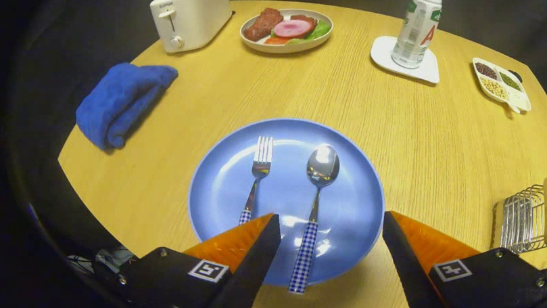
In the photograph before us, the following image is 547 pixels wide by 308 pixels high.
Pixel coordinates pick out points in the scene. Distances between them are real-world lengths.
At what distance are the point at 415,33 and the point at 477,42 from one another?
411mm

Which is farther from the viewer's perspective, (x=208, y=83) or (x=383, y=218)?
(x=208, y=83)

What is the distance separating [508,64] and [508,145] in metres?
0.404

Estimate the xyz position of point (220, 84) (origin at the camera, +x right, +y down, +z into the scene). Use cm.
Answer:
(-9.9, -13.2, 36.3)

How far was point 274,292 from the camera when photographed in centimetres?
18.5

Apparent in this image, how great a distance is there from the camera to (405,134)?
0.259 meters

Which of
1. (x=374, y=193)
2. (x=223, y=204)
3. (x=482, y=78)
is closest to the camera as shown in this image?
(x=374, y=193)

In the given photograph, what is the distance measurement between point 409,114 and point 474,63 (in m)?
0.288

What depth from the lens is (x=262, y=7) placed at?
1.847ft

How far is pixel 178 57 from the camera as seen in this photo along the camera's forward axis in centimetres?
44.6

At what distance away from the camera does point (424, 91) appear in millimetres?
295

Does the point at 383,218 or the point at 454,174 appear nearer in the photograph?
the point at 383,218

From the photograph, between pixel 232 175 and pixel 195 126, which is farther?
pixel 195 126

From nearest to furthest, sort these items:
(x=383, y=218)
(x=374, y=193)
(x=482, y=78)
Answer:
(x=383, y=218) < (x=374, y=193) < (x=482, y=78)

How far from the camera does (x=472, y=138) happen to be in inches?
9.29

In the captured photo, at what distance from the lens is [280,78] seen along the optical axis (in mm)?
348

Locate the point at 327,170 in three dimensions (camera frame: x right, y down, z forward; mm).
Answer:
(58, 21, 238)

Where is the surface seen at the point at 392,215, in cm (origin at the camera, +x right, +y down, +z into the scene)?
(7.7, 5.1, 13.1)

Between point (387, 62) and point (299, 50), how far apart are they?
0.549ft

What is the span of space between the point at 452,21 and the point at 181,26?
0.713 meters

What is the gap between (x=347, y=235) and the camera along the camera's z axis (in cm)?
19.7

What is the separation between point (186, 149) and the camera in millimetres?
294

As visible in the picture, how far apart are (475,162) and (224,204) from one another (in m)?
0.338
